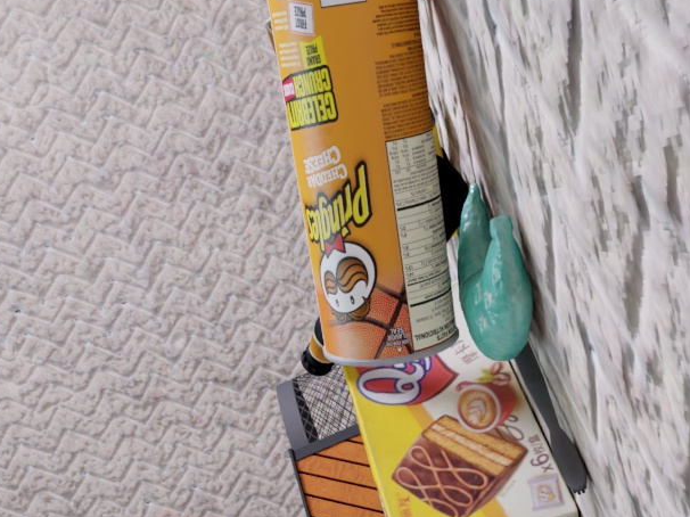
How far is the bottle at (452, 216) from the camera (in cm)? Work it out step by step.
Edges: (461, 174), (311, 375)
Actual size: about 15.9 cm
Apparent size = sqrt((461 - 311)^2 + (375 - 174)^2) = 251 px
Focal length: about 1040 px
Depth = focal length * actual size / apparent size = 1040 * 15.9 / 251 = 65.9 cm
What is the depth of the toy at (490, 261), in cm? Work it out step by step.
Edges: (479, 185), (497, 360)
Actual size: about 9.2 cm
Apparent size = sqrt((497 - 479)^2 + (360 - 185)^2) = 176 px
Depth = focal length * actual size / apparent size = 1040 * 9.2 / 176 = 54.4 cm
